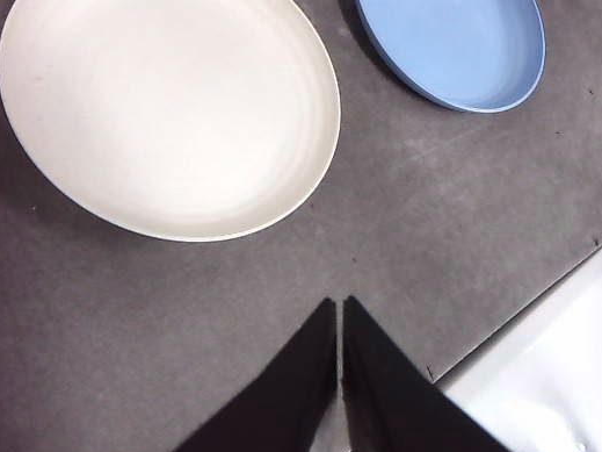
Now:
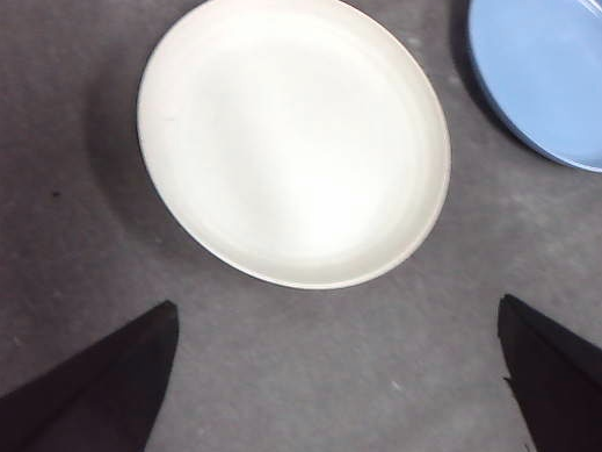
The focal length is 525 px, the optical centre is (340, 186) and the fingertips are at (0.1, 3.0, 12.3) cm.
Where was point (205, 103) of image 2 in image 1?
[77, 61]
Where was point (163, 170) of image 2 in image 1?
[34, 132]
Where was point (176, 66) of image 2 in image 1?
[40, 21]
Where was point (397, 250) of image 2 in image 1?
[293, 199]
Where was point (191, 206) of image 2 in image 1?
[69, 168]
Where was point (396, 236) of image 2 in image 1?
[291, 186]
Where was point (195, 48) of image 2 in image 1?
[60, 1]
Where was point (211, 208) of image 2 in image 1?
[91, 169]
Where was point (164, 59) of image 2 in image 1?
[24, 15]
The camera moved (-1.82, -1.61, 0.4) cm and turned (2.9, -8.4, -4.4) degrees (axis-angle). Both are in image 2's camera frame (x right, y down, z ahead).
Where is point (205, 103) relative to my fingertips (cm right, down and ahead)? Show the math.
Match in image 1: (77, 61)
Lens distortion: small
Corrected for the turn = (77, 61) rotated by (-2.9, 8.4, 4.4) degrees = (178, 80)
Parallax in x = 178 - 205 = -27 px
Pixels from centre = 178 - 340 = -162 px
Depth = (focal length * move right - pixels from centre * move ahead) / parallax = (525 * (-1.82) - (-162) * 0.4) / (-27) = (-955.5 - (-64.8)) / (-27) = -890.7 / (-27) = 33.0 cm
Right of the camera = (x - centre x) * depth / focal length = (205 - 340) * 33.0 / 525 = -8.5 cm
Down from the camera = (y - centre y) * depth / focal length = (103 - 186) * 33.0 / 525 = -5.2 cm
Offset = (right, down, depth) - fingertips = (-8.5, -5.2, 33.0) - (0.1, 3.0, 12.3) = (-8.6, -8.2, 20.7) cm
If I closed now, would that point be between the fingertips? no
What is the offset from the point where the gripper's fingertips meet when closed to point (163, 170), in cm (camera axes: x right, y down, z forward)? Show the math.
Match in image 1: (34, 132)
Lens distortion: small
Corrected for the turn = (34, 132) rotated by (-2.9, 8.4, 4.4) degrees = (134, 143)
Parallax in x = 134 - 163 = -29 px
Pixels from centre = 134 - 340 = -206 px
Depth = (focal length * move right - pixels from centre * move ahead) / parallax = (525 * (-1.82) - (-206) * 0.4) / (-29) = (-955.5 - (-82.4)) / (-29) = -873.1 / (-29) = 30.1 cm
Right of the camera = (x - centre x) * depth / focal length = (163 - 340) * 30.1 / 525 = -10.1 cm
Down from the camera = (y - centre y) * depth / focal length = (170 - 186) * 30.1 / 525 = -0.9 cm
Offset = (right, down, depth) - fingertips = (-10.1, -0.9, 30.1) - (0.1, 3.0, 12.3) = (-10.2, -3.9, 17.8) cm
If I closed now, would that point be between the fingertips? no
